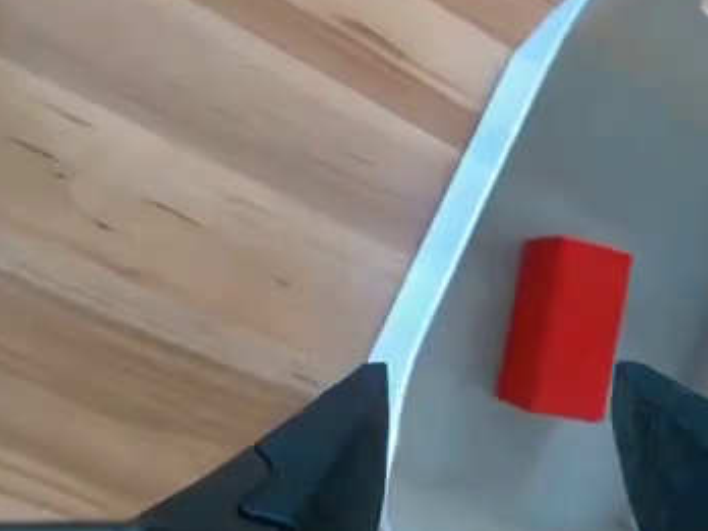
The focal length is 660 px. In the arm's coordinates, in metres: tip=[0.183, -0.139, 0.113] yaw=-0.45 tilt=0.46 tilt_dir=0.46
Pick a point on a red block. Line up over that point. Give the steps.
Red block: at (570, 287)
Where the gripper would land: (393, 337)
Offset right in the picture ≈ 0.065 m
Offset up in the picture ≈ 0.015 m
Picture right, in the arm's axes = (cos(yaw), sin(yaw)) = (cos(-0.45), sin(-0.45)) = (0.900, -0.435)
Picture up, in the arm's axes = (-sin(yaw), cos(yaw)) = (0.435, 0.900)
Move = offset right × picture right + offset up × picture up = 0.065 × (0.900, -0.435) + 0.015 × (0.435, 0.900) = (0.065, -0.015) m
Target = tip + move = (0.183, -0.139) + (0.065, -0.015) = (0.248, -0.154) m
Distance to move = √(0.065² + (-0.015)²) = 0.067 m
Lined up before moving (within 0.02 m)? 0.067 ≥ 0.02, so no
